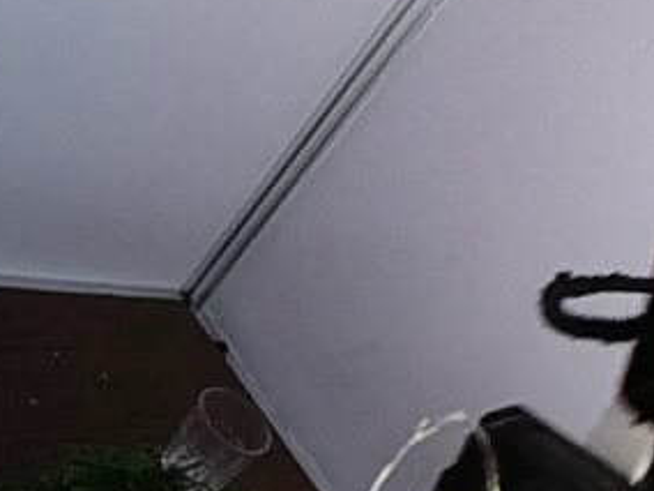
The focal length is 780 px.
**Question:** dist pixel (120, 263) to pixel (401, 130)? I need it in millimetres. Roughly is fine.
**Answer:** Best guess: 391 millimeters.

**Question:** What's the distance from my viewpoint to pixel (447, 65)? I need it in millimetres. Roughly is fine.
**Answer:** I'd say 928 millimeters.

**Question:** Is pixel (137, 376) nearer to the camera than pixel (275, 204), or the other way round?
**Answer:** I'd say pixel (137, 376).

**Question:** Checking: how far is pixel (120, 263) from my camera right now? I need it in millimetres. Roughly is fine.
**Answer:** Around 957 millimeters.

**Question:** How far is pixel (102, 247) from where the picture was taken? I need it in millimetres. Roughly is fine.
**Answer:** I'd estimate 913 millimeters.

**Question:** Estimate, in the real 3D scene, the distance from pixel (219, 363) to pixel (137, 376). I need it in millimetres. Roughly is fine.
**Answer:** Roughly 152 millimeters.

